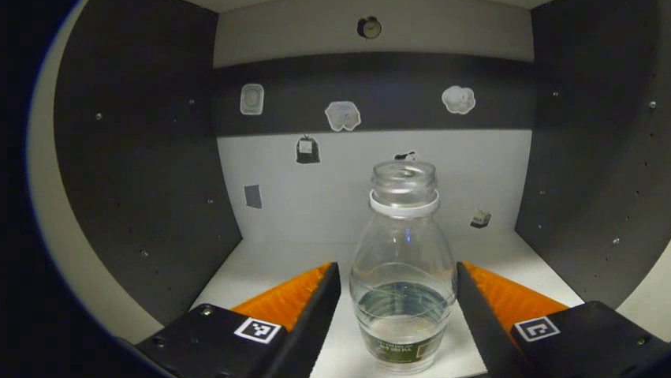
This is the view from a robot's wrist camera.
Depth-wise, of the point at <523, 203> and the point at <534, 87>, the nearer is the point at <534, 87>.
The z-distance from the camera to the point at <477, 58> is 25 cm.
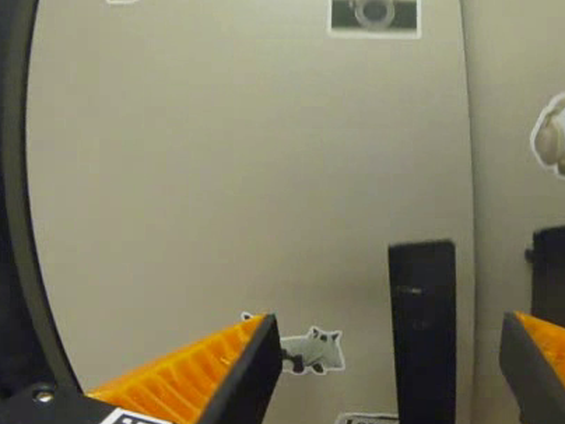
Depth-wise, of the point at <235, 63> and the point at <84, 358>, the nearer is the point at <235, 63>.
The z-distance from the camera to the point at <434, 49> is 17 cm.
